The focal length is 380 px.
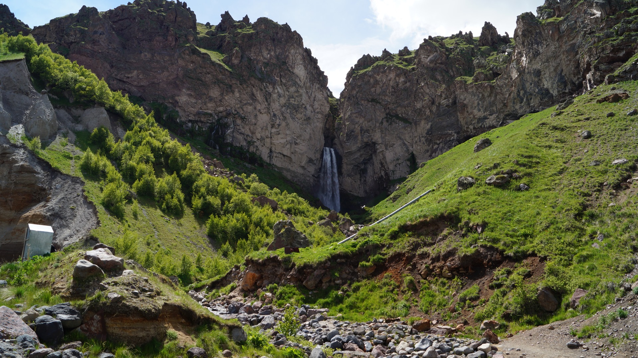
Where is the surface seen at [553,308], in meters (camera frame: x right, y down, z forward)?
(9.90, 5.47, 16.02)

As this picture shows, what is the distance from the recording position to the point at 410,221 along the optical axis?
25.5 meters

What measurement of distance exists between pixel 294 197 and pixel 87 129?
38.4m

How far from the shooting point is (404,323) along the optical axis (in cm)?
1792

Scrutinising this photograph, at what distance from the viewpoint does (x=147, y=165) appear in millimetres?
61250

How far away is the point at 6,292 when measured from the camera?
11.6m

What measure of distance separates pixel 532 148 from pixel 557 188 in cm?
1012

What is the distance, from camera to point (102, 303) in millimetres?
10492

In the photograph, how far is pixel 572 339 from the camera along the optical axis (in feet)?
44.3

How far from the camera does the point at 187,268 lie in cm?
3972

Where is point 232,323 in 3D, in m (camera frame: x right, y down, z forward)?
(-3.12, 5.18, 13.61)

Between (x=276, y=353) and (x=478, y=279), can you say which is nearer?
(x=276, y=353)

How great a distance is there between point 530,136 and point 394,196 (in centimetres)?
3334

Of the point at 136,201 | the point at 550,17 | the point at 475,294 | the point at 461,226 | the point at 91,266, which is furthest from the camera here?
the point at 550,17

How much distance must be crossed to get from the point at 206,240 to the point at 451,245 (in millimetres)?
37564

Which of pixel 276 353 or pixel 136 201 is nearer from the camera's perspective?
pixel 276 353

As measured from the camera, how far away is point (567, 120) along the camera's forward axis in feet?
137

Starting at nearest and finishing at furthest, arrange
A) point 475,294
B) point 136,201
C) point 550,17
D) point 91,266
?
point 91,266
point 475,294
point 136,201
point 550,17

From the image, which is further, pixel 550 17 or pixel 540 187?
pixel 550 17

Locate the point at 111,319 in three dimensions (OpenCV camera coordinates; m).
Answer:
(-5.71, 3.87, 10.41)

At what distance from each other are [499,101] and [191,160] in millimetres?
63257

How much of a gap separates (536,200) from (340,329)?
16632 mm

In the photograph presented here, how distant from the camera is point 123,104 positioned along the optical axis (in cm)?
7231
